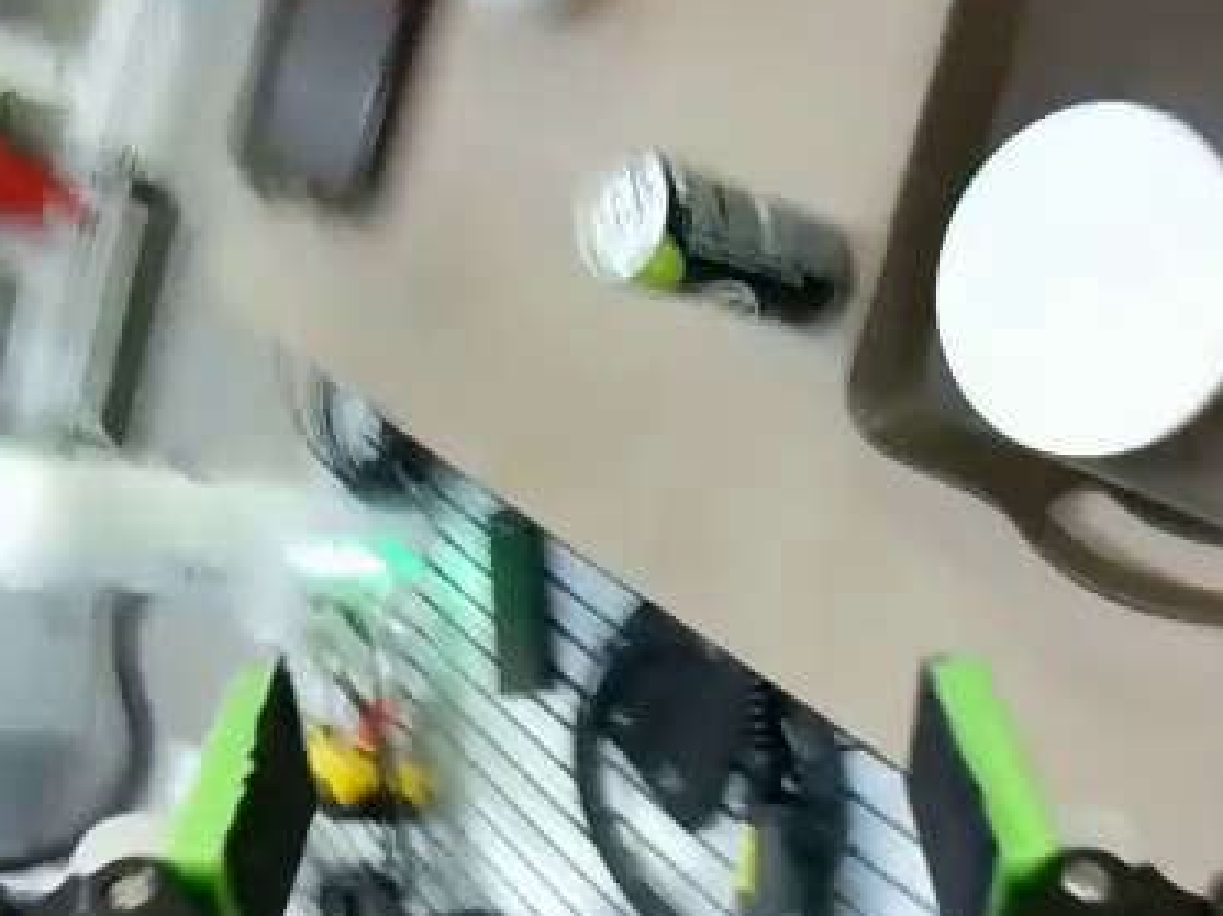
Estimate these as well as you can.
How wide do my fingers need to spread to hold the dark can at pixel x=660, y=229? The dark can at pixel x=660, y=229: about 1.8 inches.
Guess how far the dark can at pixel x=660, y=229 is from the lens. Roughly 17.3 inches.
